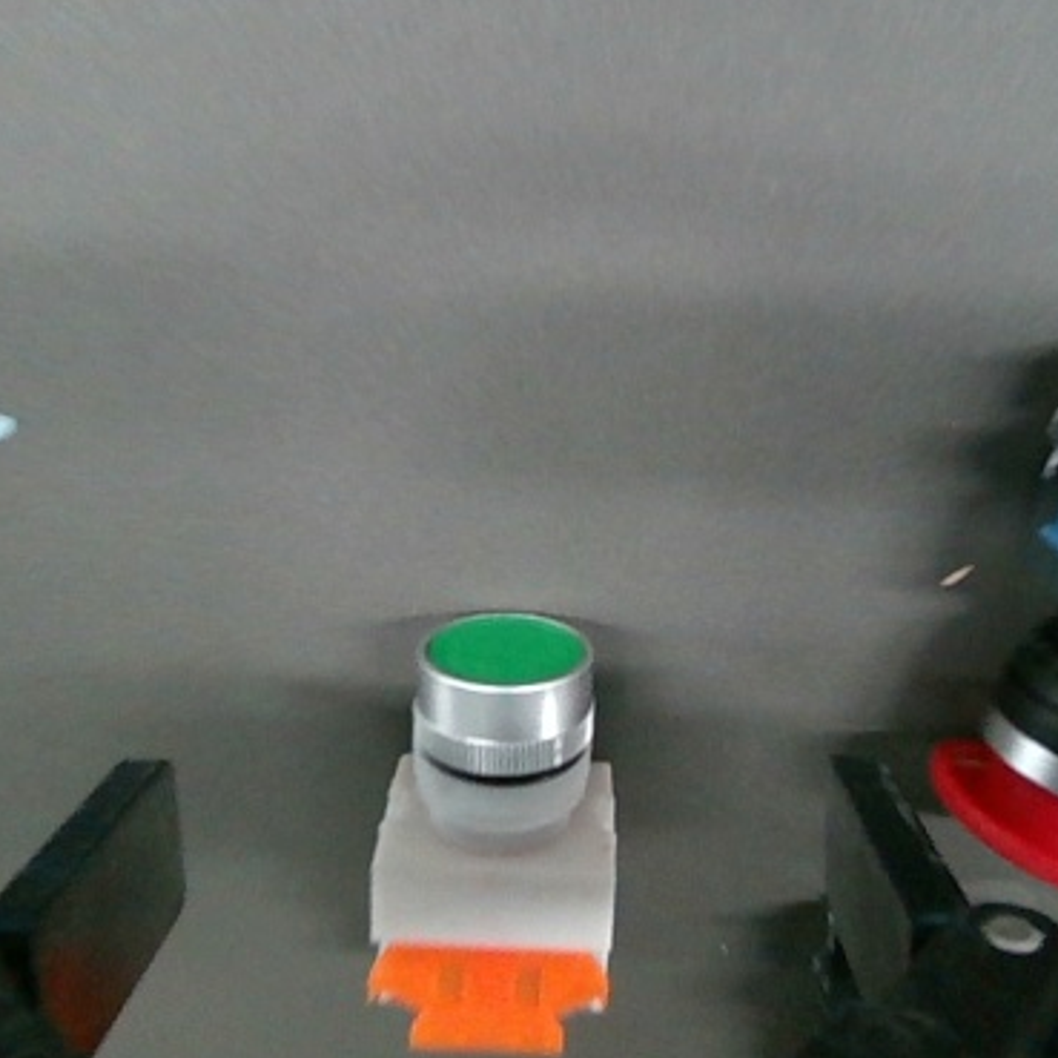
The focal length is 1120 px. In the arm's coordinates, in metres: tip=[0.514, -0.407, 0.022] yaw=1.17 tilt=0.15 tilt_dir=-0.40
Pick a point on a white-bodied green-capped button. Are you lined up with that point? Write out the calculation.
White-bodied green-capped button: pixel (491, 821)
Where the gripper would land: (506, 830)
Gap right in the image ≈ -0.002 m
Gap up in the image ≈ 0.004 m
Image right, in the arm's axes = (cos(yaw), sin(yaw)) = (cos(1.17), sin(1.17)) = (0.390, 0.921)
Image up, in the arm's axes = (-sin(yaw), cos(yaw)) = (-0.921, 0.390)
Move = gap right × image right + gap up × image up = -0.002 × (0.390, 0.921) + 0.004 × (-0.921, 0.390) = (-0.004, 0.000) m
Goal = tip + move = (0.514, -0.407) + (-0.004, 0.000) = (0.510, -0.407) m
Length of the move = √((-0.004)² + 0.000²) = 0.004 m
Lined up (within 0.02 m)? 0.004 < 0.02, so yes
